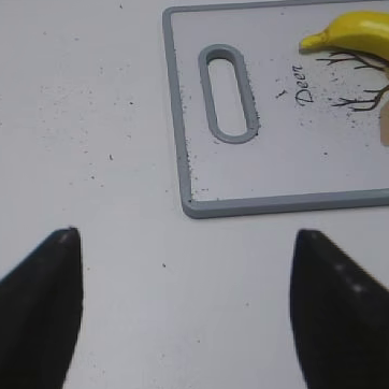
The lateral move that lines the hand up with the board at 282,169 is 7 centimetres right.
